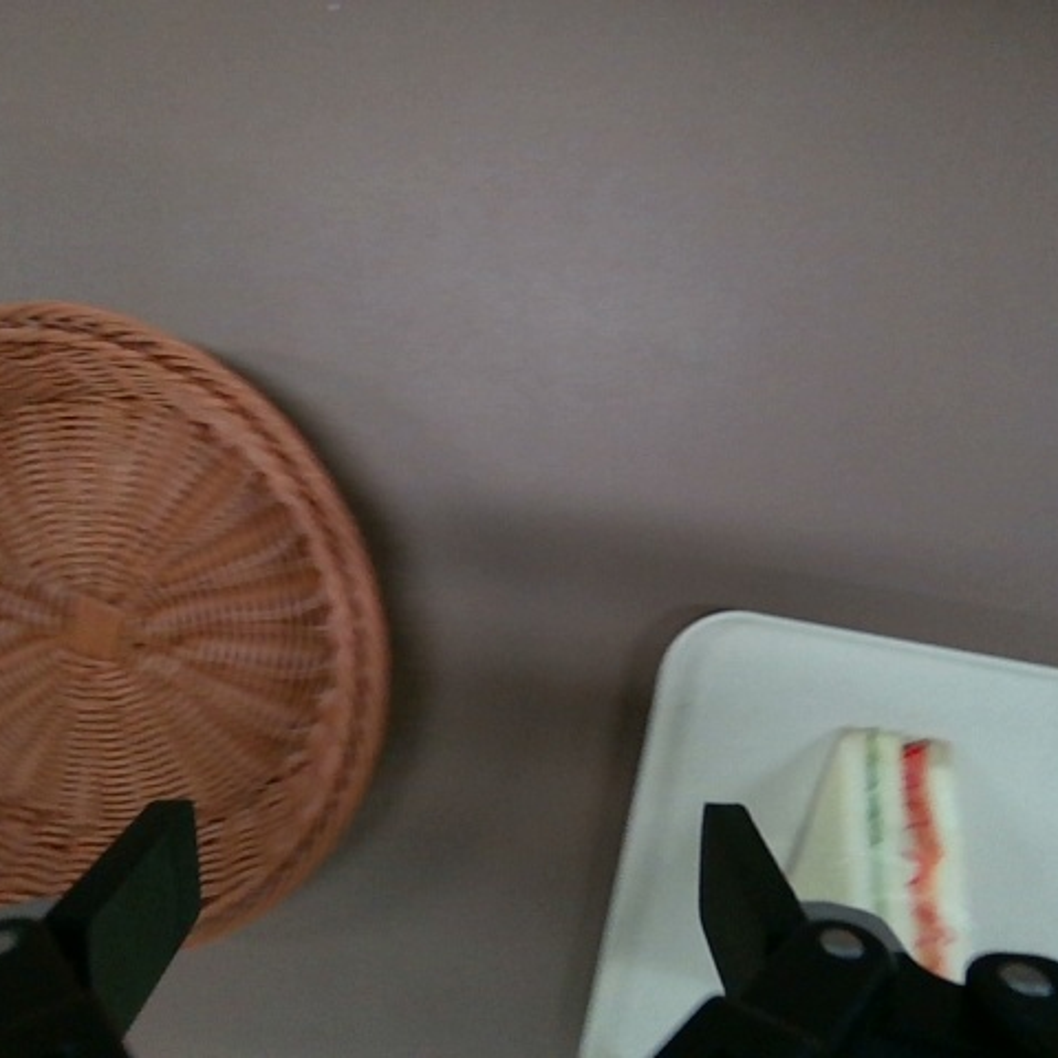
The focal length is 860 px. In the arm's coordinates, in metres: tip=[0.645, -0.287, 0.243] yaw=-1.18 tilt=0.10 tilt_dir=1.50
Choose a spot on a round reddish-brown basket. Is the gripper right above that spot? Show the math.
Round reddish-brown basket: at (95, 600)
Where the gripper would land: (536, 589)
Error right in the image ≈ -0.209 m
Error up in the image ≈ -0.004 m
Image right, in the arm's axes = (cos(yaw), sin(yaw)) = (cos(-1.18), sin(-1.18)) = (0.381, -0.925)
Image up, in the arm's axes = (-sin(yaw), cos(yaw)) = (0.925, 0.381)
Move = error right × image right + error up × image up = -0.209 × (0.381, -0.925) + (-0.004) × (0.925, 0.381) = (-0.083, 0.192) m
Goal = tip + move = (0.645, -0.287) + (-0.083, 0.192) = (0.562, -0.095) m
Length of the move = √((-0.083)² + 0.192²) = 0.209 m
Lined up (within 0.02 m)? 0.209 ≥ 0.02, so no
